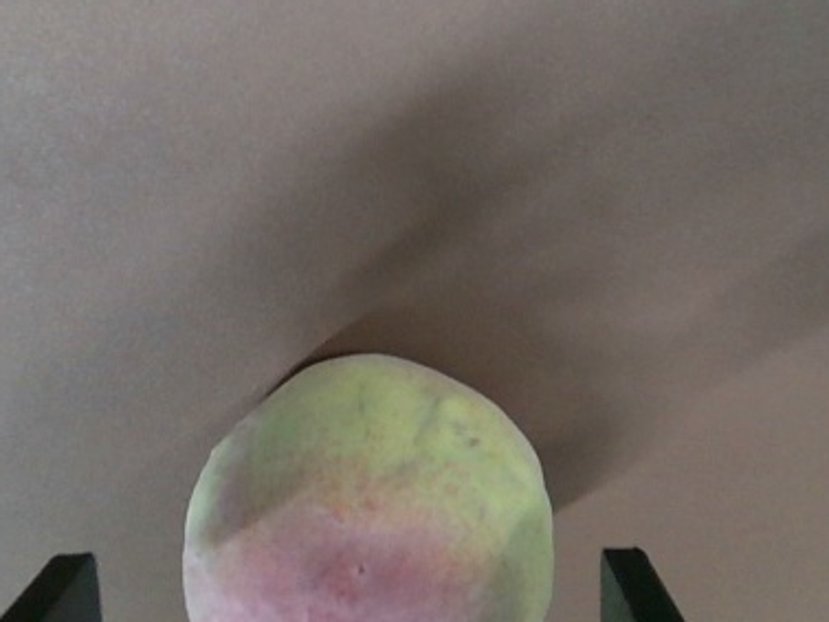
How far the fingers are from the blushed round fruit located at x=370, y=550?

1.1 centimeters.

